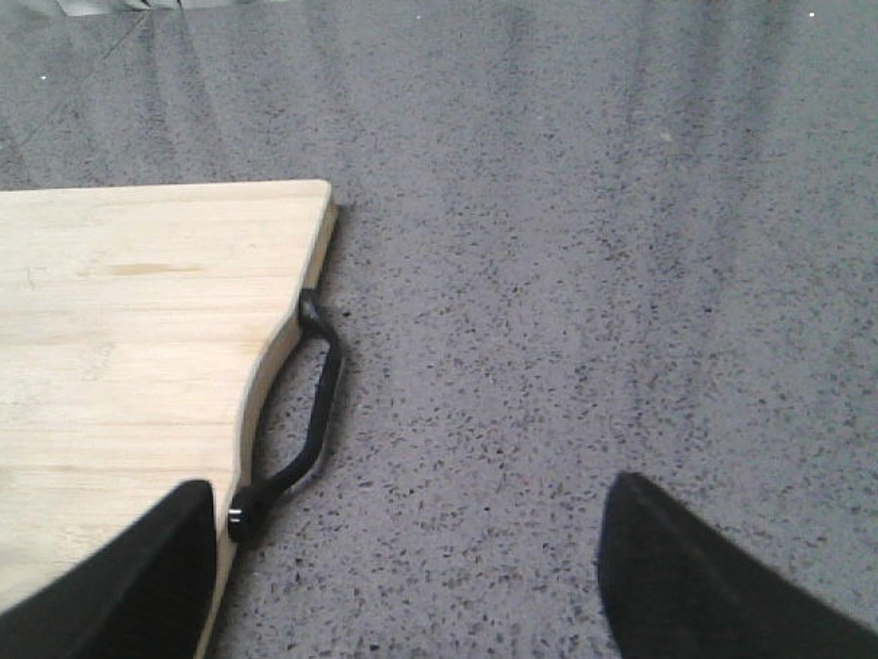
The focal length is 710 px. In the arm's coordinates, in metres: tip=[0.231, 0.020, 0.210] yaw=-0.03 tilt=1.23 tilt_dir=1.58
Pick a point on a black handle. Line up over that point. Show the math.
Black handle: pixel (254, 500)
Spot straight below the gripper: below the image
Gap right in the image ≈ -0.062 m
Gap up in the image ≈ 0.070 m
Image right, in the arm's axes = (cos(yaw), sin(yaw)) = (cos(-0.03), sin(-0.03)) = (1.000, -0.030)
Image up, in the arm's axes = (-sin(yaw), cos(yaw)) = (0.030, 1.000)
Move = gap right × image right + gap up × image up = -0.062 × (1.000, -0.030) + 0.070 × (0.030, 1.000) = (-0.060, 0.072) m
Goal = tip + move = (0.231, 0.020) + (-0.060, 0.072) = (0.171, 0.092) m
Length of the move = √((-0.060)² + 0.072²) = 0.094 m
Lined up before moving (within 0.02 m)? 0.094 ≥ 0.02, so no
